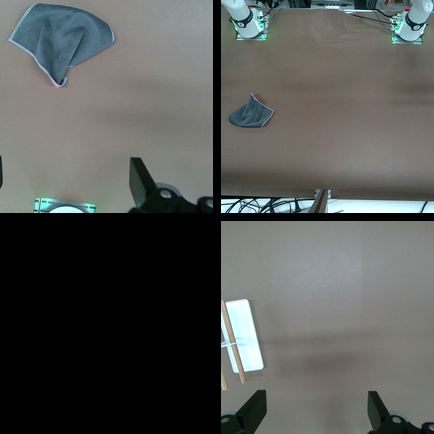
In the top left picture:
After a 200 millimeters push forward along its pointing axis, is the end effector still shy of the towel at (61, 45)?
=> Yes.
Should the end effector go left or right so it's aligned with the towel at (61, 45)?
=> The towel at (61, 45)? left.
